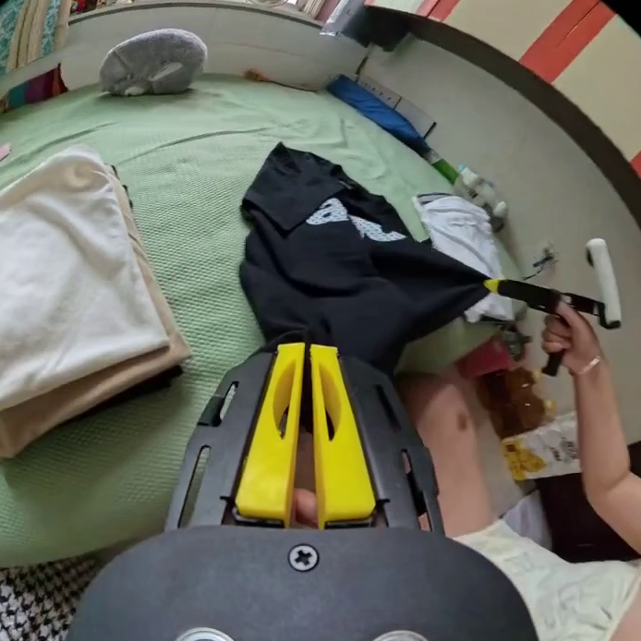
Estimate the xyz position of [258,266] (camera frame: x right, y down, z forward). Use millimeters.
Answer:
(-88, -79, 362)

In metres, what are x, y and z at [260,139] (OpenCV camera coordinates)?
(-0.151, -0.485, 0.591)

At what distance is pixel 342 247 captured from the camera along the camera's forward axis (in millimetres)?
402

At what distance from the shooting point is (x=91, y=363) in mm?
172

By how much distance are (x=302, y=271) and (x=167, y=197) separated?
0.272m

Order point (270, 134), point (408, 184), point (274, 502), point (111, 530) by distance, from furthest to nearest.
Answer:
point (408, 184) → point (270, 134) → point (111, 530) → point (274, 502)

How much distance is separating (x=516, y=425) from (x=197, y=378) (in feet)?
4.713

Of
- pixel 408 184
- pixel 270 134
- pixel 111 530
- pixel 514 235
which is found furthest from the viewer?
pixel 514 235

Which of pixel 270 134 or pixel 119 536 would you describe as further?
pixel 270 134

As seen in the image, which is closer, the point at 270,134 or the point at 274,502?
the point at 274,502

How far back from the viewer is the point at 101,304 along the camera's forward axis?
0.656 ft

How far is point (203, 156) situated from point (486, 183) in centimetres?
100.1

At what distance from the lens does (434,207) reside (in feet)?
2.069

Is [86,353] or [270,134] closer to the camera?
[86,353]

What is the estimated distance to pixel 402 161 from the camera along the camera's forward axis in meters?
0.912

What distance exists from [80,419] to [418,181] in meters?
1.084

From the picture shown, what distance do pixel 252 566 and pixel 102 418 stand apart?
0.281 meters

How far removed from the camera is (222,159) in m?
0.482

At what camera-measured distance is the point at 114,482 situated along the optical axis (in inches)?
7.08

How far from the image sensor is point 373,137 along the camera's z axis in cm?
95.3

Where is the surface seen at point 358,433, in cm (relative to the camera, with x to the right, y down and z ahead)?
(1.3, 3.7, 7.9)

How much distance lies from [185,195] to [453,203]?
65.3 cm

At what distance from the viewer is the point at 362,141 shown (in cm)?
85.2
